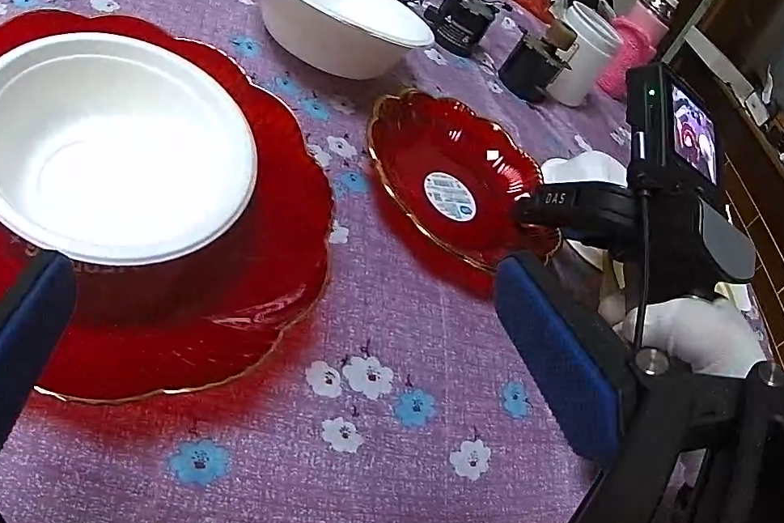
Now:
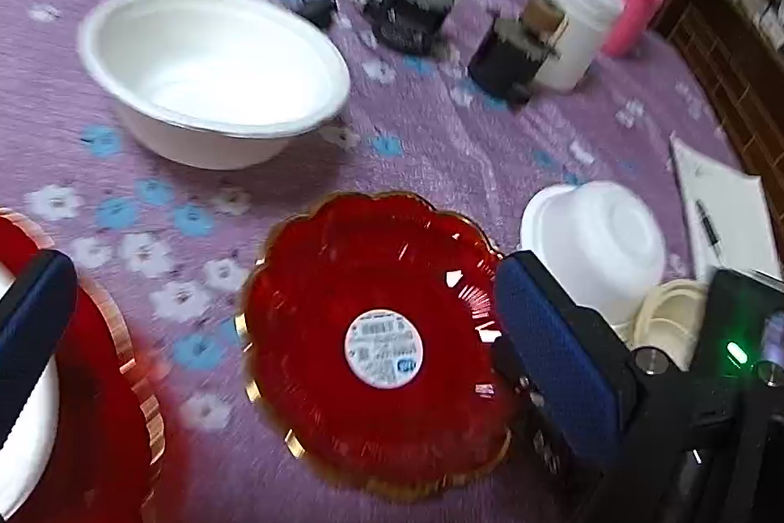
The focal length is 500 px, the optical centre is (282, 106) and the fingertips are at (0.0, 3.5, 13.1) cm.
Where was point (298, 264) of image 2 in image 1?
[394, 126]
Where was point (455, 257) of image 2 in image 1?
[494, 141]
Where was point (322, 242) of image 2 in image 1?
[408, 116]
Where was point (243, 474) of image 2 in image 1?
[360, 278]
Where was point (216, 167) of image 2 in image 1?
[338, 74]
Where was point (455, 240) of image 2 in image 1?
[494, 130]
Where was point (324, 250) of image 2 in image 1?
[409, 122]
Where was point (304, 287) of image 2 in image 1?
[398, 143]
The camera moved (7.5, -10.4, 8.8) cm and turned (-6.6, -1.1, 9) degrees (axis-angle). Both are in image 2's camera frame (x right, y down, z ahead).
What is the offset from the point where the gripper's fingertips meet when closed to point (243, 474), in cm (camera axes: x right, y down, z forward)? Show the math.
In image 1: (360, 278)
Lens distortion: too large to triangulate
Estimated depth ≈ 17.3 cm
Right of the camera ≈ -1.7 cm
Down from the camera ≈ 15.9 cm
Offset = (right, down, depth) - fingertips = (-1.7, 15.9, 17.3) - (0.0, 3.5, 13.1) = (-1.7, 12.4, 4.2) cm
Is that point where the fingertips would close? no
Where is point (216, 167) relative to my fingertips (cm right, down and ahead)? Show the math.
In image 1: (338, 74)
Lens distortion: small
Without the rotation = (338, 74) rotated by (6.6, 1.1, -9) degrees = (338, 6)
Disparity in y = 6 - 167 = -161 px
Pixels from centre = 6 - 106 = -100 px
Depth = (focal length × move down - pixels from centre × move ahead) / disparity = (500 × (-10.4) - (-100) × 8.8) / (-161) = (-5200 - (-880)) / (-161) = -4320 / (-161) = 26.8 cm
Right of the camera = (x - centre x) × depth / focal length = (216 - 282) × 26.8 / 500 = -3.5 cm
Down from the camera = (y - centre y) × depth / focal length = (167 - 106) × 26.8 / 500 = 3.3 cm
Offset = (right, down, depth) - fingertips = (-3.5, 3.3, 26.8) - (0.0, 3.5, 13.1) = (-3.5, -0.2, 13.7) cm
Is that point where the fingertips would close? no
